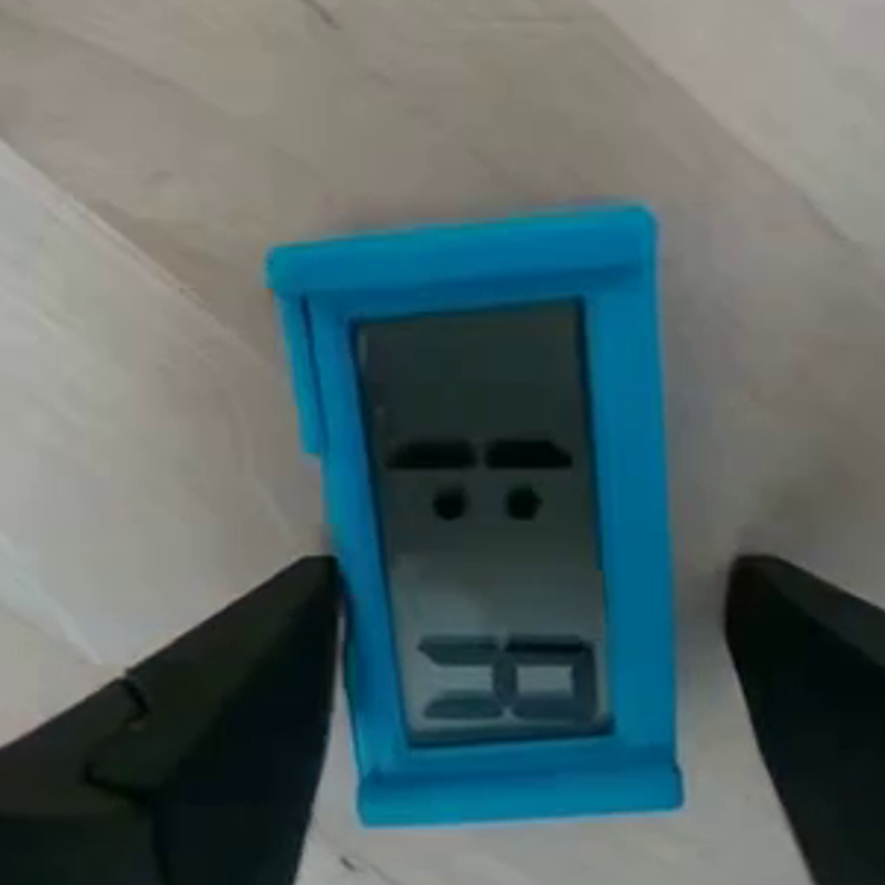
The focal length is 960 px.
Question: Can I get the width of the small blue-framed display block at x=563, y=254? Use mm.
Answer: Around 32 mm across.

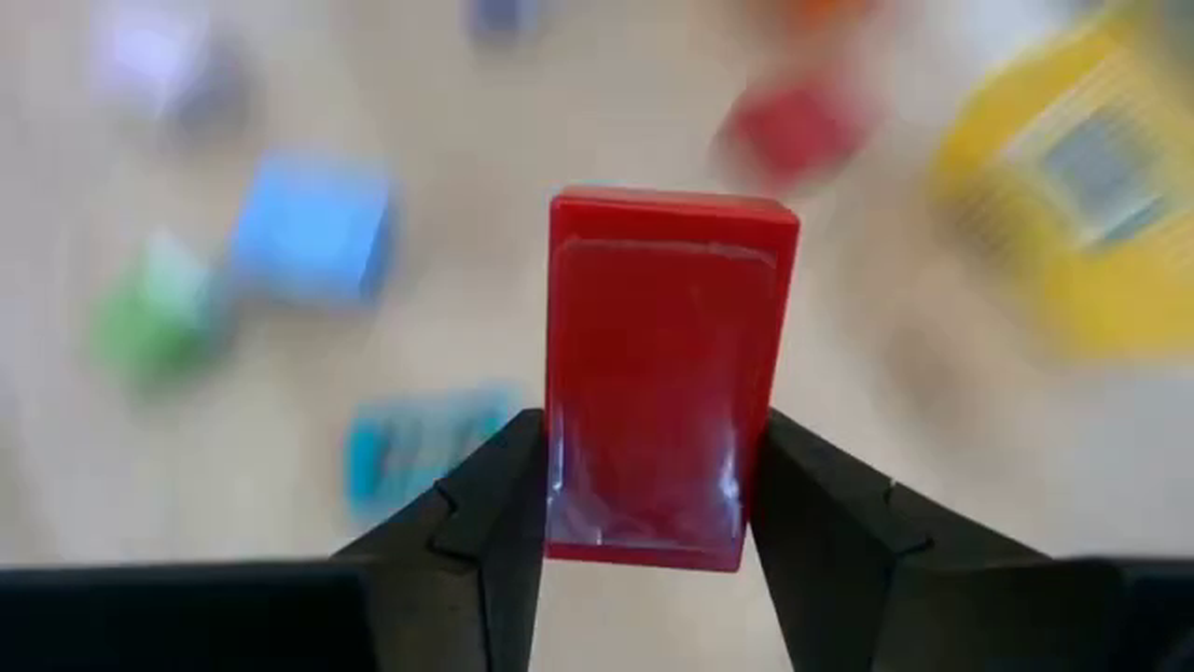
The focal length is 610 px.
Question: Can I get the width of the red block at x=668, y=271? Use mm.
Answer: Around 33 mm across.

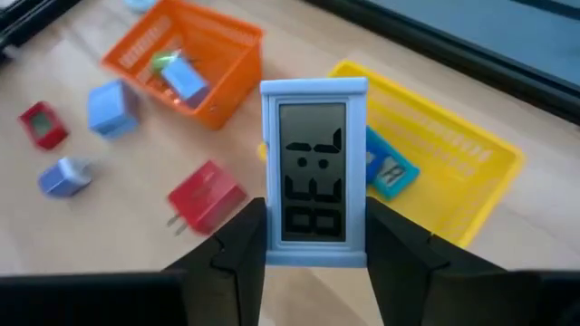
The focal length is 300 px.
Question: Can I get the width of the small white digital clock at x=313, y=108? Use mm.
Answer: Around 32 mm across.

